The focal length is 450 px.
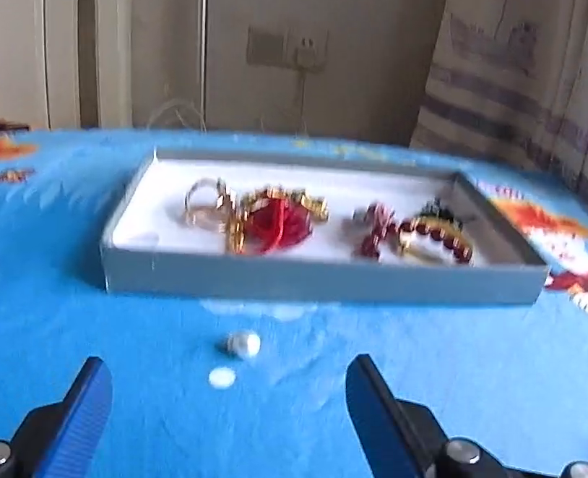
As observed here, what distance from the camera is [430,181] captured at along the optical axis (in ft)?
1.388

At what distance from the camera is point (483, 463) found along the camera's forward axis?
69mm

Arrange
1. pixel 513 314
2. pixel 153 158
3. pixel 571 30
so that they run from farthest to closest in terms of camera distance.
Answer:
pixel 571 30 → pixel 153 158 → pixel 513 314

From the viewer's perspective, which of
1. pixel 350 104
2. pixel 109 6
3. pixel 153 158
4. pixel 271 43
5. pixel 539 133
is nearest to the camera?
pixel 153 158

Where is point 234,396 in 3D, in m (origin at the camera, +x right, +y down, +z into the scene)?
(-0.027, 0.074, 0.199)

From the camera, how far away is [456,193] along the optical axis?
41.8 centimetres

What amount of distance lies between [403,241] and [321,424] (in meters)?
0.178

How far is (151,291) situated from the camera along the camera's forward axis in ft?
0.823

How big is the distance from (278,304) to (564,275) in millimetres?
260

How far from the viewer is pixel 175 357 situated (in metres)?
0.215

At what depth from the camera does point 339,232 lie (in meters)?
0.342

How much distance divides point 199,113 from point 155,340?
77.9cm

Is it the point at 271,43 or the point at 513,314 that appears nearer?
the point at 513,314

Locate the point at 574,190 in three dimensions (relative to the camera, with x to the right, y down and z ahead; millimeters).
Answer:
(401, -70, 539)

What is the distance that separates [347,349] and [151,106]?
91.0 cm

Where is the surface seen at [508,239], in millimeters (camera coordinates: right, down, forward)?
(175, -1, 333)

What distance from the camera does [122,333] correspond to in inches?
8.81

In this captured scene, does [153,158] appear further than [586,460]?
Yes

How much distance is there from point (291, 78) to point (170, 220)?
2.477 feet

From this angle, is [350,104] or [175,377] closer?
[175,377]

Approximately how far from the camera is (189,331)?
23.2cm

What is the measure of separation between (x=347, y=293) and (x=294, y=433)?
100 millimetres

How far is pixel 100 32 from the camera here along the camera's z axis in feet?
2.703
